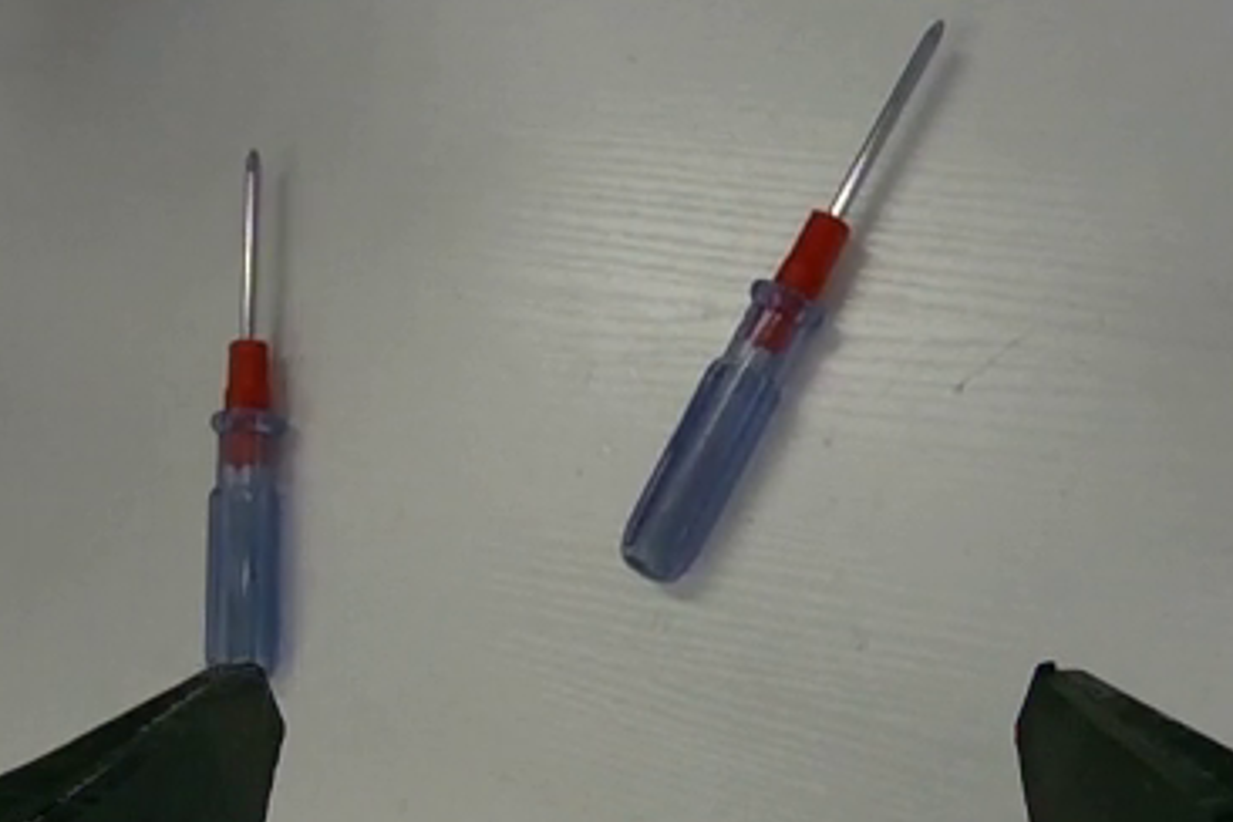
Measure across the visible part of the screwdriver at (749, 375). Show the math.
Physical size: about 15.9 cm
Edges: (644, 575), (934, 24)
Apparent size = sqrt((934 - 644)^2 + (575 - 24)^2) = 623 px
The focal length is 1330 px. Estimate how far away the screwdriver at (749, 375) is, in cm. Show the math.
Distance = focal length * physical size / apparent size = 1330 * 15.9 / 623 = 33.9 cm
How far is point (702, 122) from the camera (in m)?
0.364
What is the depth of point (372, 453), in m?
0.391
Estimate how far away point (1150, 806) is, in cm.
10.8
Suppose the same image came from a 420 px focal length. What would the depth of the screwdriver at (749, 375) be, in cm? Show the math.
Distance = focal length * physical size / apparent size = 420 * 15.9 / 623 = 10.7 cm
